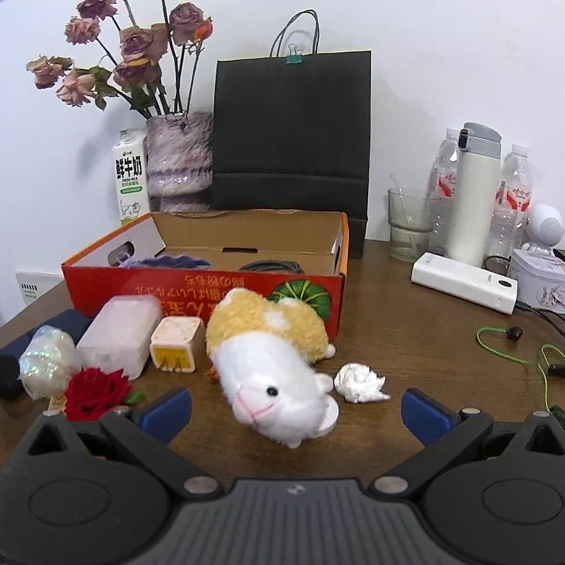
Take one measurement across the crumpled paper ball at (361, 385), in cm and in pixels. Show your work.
True size ≈ 3.0 cm
Opposite edges: (360, 364), (363, 403)
Size in the image = √((363 - 360)² + (403 - 364)²) = 39 px
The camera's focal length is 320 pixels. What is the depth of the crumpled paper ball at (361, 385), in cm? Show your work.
Distance from the camera = focal length × true size / size in the image = 320 × 3.0 / 39 = 24.6 cm
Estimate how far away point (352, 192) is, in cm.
44.6
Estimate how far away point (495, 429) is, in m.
0.078
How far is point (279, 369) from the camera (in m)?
0.189
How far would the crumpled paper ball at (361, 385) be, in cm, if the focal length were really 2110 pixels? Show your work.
Distance from the camera = focal length × true size / size in the image = 2110 × 3.0 / 39 = 162.3 cm
